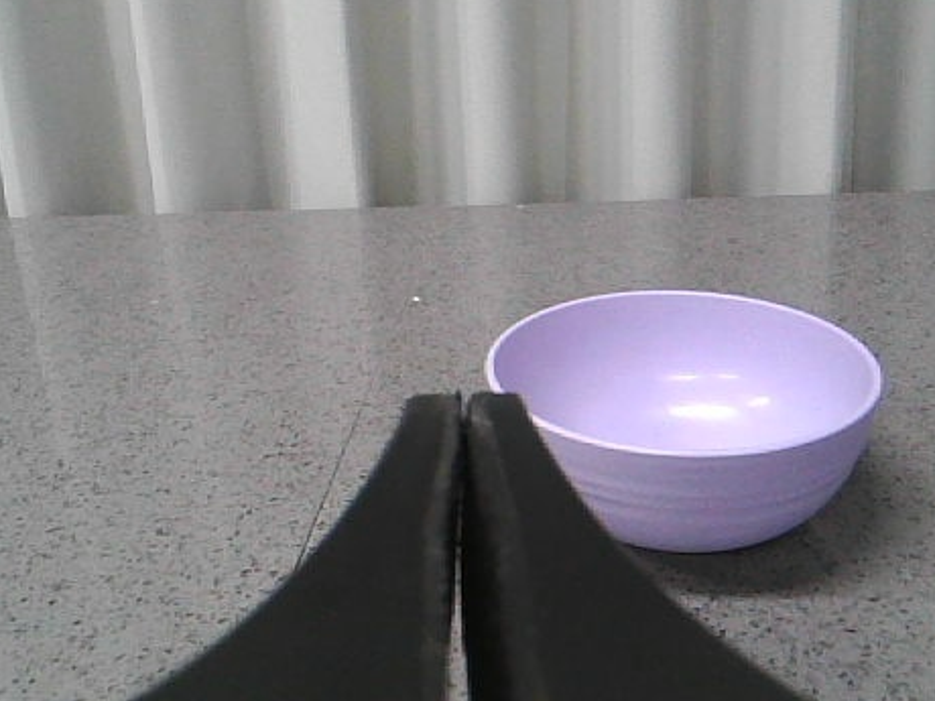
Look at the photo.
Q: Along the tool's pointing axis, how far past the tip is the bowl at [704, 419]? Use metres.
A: The bowl at [704, 419] is 0.233 m ahead.
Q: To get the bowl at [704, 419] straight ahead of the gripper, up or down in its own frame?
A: Go down.
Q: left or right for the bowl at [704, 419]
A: Confirmed: right.
